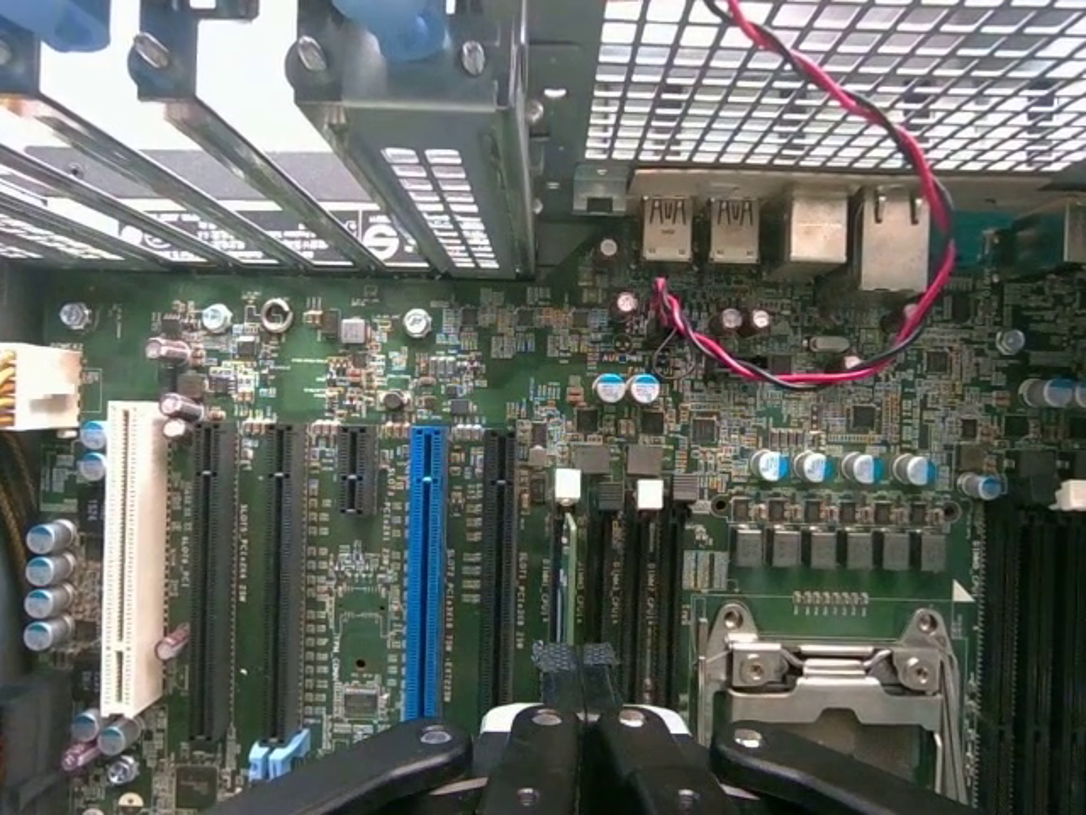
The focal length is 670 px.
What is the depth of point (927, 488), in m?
0.19
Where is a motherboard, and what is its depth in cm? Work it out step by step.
Pixel: (404, 484)
Edges: (76, 526), (982, 512)
Apparent span = √((982 - 76)² + (526 - 512)²) = 906 px
Actual span ≈ 26.4 cm
Depth = focal length · actual span / apparent span = 670 · 26.4 / 906 = 19.5 cm
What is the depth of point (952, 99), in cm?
12.0
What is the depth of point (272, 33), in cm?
8.5
